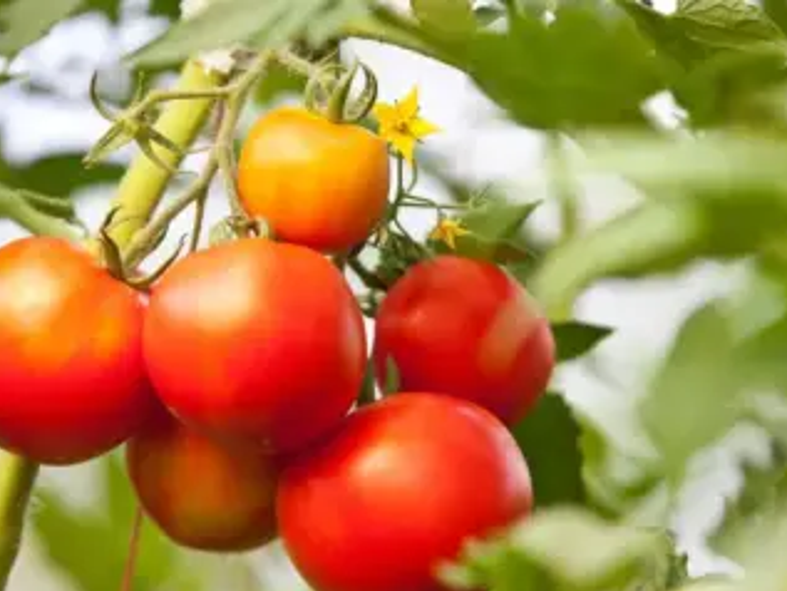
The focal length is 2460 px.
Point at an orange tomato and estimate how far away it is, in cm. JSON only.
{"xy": [50, 353], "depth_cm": 70.2}
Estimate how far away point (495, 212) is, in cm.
75.9
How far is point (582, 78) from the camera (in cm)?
50.8
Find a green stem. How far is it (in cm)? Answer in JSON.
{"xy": [177, 132], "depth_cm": 81.9}
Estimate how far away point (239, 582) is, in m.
1.169
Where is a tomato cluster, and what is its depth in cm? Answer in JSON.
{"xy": [274, 383], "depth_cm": 67.0}
